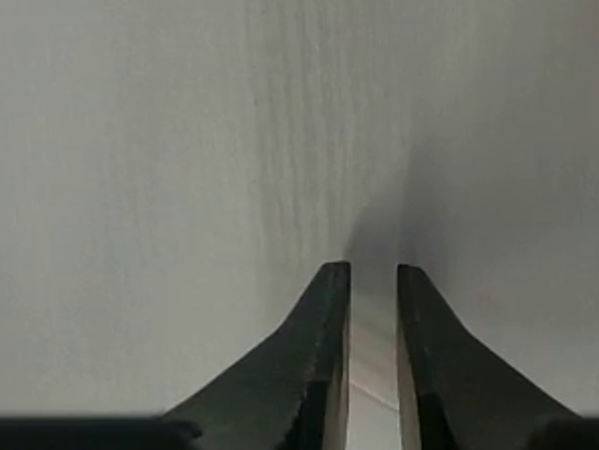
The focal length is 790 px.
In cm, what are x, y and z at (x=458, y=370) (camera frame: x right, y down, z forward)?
(1.9, 1.7, 9.4)

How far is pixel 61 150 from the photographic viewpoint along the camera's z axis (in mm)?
163

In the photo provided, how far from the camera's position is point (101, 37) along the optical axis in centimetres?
14.9

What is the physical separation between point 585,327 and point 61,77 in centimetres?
11.0

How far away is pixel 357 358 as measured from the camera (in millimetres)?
161

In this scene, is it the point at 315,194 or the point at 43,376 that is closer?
the point at 315,194

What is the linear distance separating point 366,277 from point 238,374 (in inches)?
2.39

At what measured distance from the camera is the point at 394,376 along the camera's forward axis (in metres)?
0.16

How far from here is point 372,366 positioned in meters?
0.16

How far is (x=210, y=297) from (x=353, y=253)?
3.4cm

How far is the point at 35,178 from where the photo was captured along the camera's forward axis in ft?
0.55

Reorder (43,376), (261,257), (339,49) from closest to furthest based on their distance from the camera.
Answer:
1. (339,49)
2. (261,257)
3. (43,376)

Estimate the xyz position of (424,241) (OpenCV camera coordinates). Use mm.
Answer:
(23, 3, 145)

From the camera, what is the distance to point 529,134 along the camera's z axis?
13.0 cm

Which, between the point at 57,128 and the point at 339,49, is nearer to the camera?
the point at 339,49

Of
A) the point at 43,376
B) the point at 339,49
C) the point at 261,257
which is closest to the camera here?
the point at 339,49

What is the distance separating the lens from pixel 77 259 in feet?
0.57

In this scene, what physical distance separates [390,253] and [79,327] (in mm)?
75

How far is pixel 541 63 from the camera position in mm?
124

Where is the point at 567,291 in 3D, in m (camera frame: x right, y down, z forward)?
(0.049, 0.012, 0.140)

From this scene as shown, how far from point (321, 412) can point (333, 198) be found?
6.4 cm

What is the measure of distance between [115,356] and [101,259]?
0.96 inches
